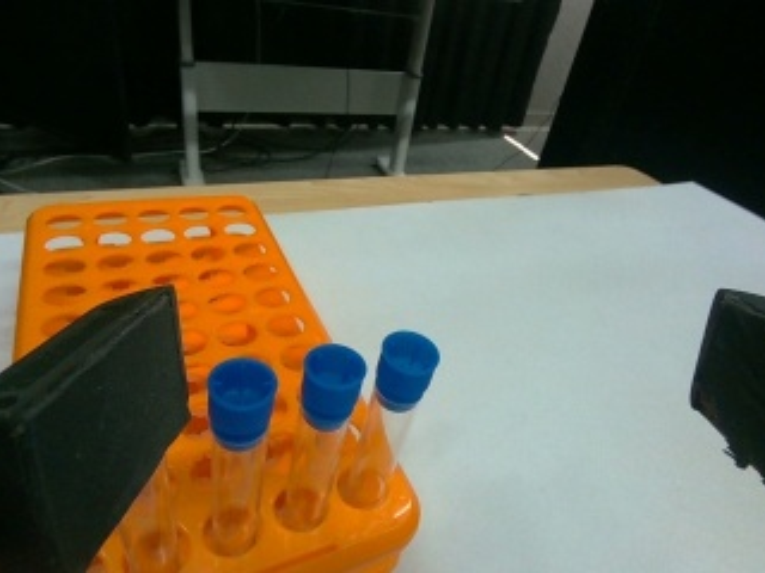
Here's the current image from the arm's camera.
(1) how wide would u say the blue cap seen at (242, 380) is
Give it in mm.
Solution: 14 mm, roughly.
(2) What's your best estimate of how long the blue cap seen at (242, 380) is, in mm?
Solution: I'd guess 22 mm.
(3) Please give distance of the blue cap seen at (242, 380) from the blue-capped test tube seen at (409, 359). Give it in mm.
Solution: Looks like 47 mm.
